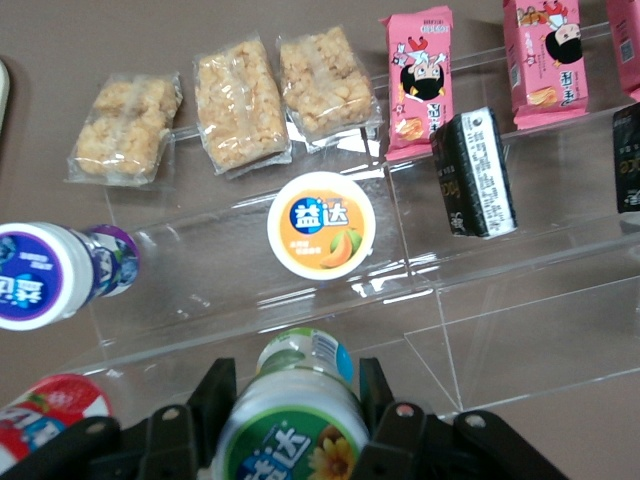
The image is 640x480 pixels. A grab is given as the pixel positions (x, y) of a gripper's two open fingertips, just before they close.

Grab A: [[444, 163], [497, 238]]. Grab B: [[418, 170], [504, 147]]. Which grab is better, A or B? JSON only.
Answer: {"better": "B", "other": "finger_hits_object"}

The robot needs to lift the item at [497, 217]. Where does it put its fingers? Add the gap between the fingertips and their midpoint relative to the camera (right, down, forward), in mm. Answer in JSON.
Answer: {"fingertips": [[451, 113], [495, 240]], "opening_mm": 87, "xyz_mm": [97, -41, 249]}

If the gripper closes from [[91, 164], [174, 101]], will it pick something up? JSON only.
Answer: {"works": false, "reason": "finger_hits_object"}

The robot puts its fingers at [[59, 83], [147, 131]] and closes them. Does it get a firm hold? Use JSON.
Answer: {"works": false, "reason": "finger_hits_object"}

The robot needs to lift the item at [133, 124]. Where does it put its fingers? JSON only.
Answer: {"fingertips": [[87, 108], [178, 157]]}

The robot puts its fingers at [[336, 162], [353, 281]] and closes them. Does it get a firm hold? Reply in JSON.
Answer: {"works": true}

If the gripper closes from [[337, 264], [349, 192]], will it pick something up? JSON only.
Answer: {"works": false, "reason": "too_narrow"}

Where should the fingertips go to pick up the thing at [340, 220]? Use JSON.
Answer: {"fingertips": [[256, 213], [385, 240]]}

